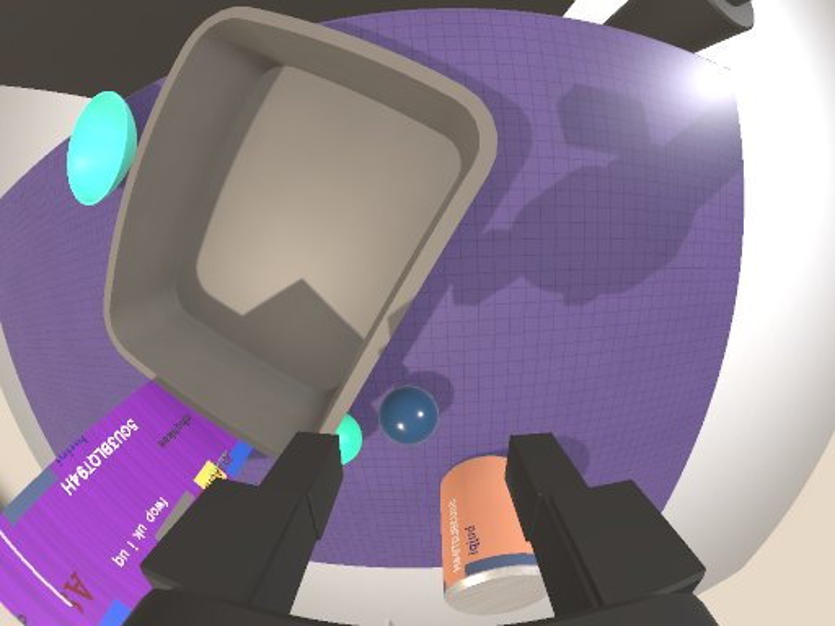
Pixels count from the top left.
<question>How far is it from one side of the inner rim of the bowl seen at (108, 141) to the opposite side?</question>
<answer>8 cm</answer>
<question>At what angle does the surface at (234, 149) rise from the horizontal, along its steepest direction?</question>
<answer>1°</answer>
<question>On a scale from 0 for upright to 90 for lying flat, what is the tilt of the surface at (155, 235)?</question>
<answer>0°</answer>
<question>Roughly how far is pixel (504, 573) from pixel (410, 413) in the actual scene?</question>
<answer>11 cm</answer>
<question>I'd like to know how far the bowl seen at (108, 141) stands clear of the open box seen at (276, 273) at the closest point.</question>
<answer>6 cm</answer>
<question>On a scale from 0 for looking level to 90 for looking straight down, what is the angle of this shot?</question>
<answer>72°</answer>
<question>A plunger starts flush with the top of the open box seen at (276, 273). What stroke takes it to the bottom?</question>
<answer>7 cm</answer>
